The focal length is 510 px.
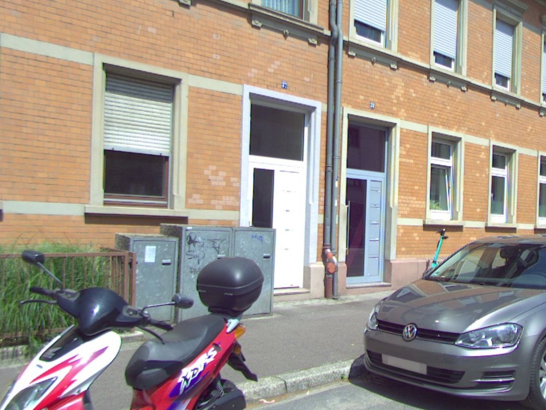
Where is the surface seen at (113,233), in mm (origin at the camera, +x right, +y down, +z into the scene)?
(-2172, 377, 7169)

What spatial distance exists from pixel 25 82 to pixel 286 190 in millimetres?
4233

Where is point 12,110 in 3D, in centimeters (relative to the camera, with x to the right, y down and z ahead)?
(-321, -112, 662)

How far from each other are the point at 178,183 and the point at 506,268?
15.6 ft

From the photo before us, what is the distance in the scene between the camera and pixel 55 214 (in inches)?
270

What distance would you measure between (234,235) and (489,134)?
804cm

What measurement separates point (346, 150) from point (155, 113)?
5159 mm

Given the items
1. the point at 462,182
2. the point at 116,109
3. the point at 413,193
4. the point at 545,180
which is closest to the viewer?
the point at 116,109

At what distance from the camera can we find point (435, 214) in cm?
1126

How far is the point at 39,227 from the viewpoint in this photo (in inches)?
267

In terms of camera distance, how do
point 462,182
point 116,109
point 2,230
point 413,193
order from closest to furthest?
point 2,230 < point 116,109 < point 413,193 < point 462,182

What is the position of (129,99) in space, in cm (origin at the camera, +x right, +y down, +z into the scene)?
(-204, -146, 756)

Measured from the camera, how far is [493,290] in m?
4.36

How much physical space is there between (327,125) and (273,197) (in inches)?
66.5

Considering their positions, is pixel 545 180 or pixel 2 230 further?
pixel 545 180

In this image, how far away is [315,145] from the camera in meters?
9.07

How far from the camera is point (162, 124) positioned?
306 inches

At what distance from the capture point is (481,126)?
1193 centimetres

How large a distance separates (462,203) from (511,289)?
759cm

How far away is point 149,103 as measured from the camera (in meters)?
7.67

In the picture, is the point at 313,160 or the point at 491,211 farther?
the point at 491,211

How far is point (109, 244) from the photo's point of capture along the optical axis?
23.7 ft

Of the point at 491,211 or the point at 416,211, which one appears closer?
the point at 416,211
